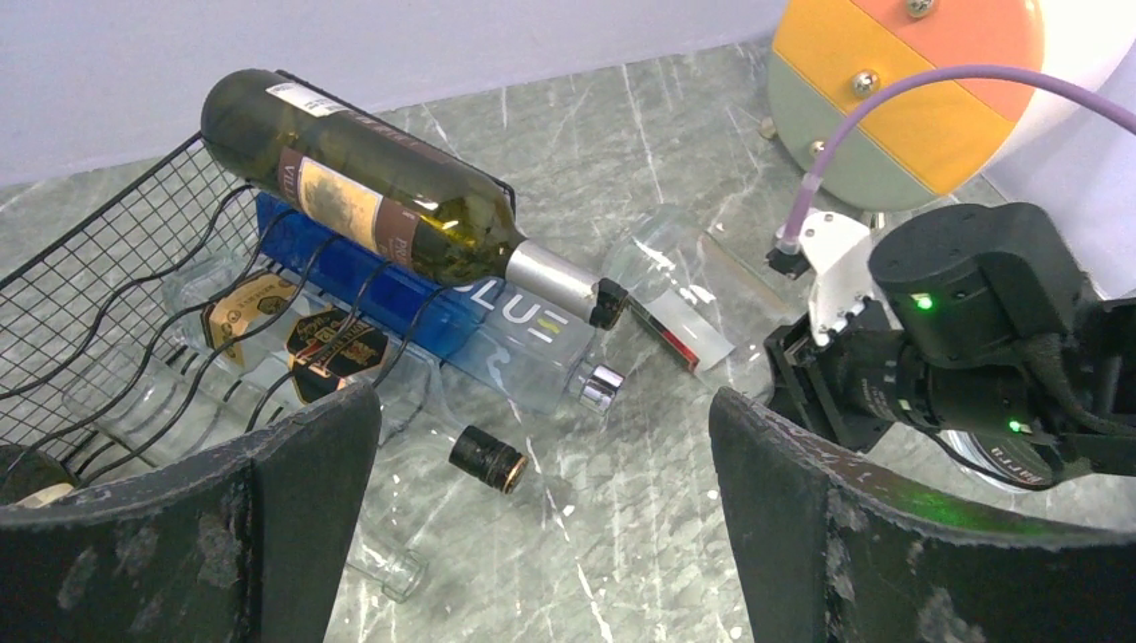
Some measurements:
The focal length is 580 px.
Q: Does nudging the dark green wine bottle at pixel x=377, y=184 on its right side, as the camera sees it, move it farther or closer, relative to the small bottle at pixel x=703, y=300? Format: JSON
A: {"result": "farther"}
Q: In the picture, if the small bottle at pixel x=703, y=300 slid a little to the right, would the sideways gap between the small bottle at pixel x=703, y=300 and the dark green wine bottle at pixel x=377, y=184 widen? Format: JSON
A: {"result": "yes"}
